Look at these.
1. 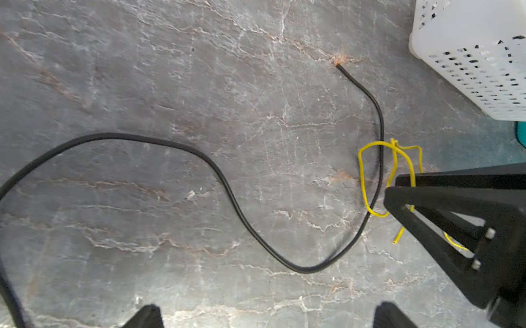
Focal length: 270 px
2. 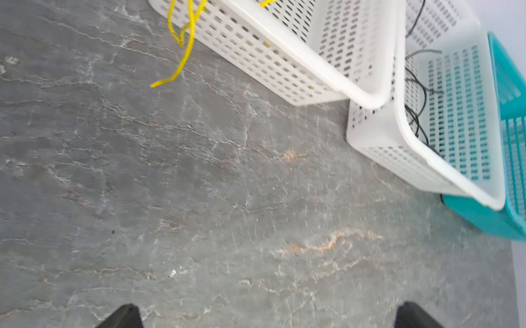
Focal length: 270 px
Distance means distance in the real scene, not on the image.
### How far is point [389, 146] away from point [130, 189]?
28.3 cm

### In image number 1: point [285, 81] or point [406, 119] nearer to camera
Looks like point [285, 81].

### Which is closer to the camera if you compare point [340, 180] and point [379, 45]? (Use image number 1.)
Point [340, 180], I think.

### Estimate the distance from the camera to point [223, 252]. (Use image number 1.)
17.8 cm.

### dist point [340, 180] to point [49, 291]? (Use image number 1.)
approx 20.6 cm

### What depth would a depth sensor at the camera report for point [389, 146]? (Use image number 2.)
Somewhere near 32.2 cm.

